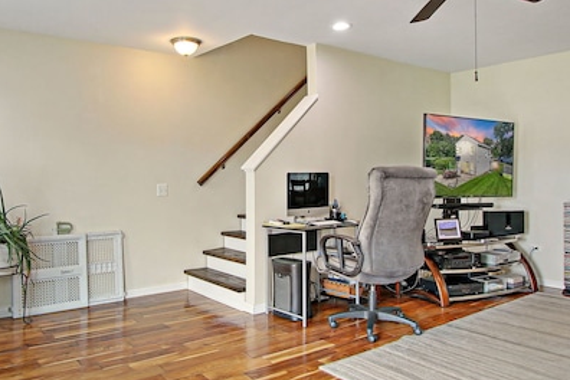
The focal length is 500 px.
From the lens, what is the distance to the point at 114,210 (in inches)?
175

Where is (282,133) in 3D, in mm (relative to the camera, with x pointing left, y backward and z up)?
(27, -4351, 503)

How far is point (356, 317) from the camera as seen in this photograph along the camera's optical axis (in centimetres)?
381

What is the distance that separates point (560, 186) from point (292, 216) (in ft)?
9.50

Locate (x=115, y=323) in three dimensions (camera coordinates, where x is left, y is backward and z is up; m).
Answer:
(1.31, -3.79, -1.02)

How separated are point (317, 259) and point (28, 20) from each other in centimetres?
295

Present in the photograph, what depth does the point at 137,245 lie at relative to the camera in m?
4.58

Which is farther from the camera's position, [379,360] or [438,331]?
[438,331]

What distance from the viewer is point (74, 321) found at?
3.80m

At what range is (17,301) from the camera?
387 centimetres

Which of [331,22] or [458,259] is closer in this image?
[331,22]

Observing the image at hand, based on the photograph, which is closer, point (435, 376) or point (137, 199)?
point (435, 376)

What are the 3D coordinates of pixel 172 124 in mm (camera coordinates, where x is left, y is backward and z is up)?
(1108, -4746, 640)

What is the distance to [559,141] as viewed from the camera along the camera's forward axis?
526cm

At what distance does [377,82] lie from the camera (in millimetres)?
5164

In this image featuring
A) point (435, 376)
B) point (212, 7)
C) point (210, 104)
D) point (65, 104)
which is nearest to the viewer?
point (435, 376)

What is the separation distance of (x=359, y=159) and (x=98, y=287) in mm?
2742

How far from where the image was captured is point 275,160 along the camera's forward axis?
433 cm

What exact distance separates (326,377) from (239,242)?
2.17 metres

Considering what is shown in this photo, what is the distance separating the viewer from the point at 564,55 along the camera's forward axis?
5.16 m

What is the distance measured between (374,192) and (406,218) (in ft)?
1.03

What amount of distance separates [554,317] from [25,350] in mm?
3940

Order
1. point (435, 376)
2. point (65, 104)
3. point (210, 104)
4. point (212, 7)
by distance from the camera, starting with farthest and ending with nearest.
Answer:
1. point (210, 104)
2. point (65, 104)
3. point (212, 7)
4. point (435, 376)
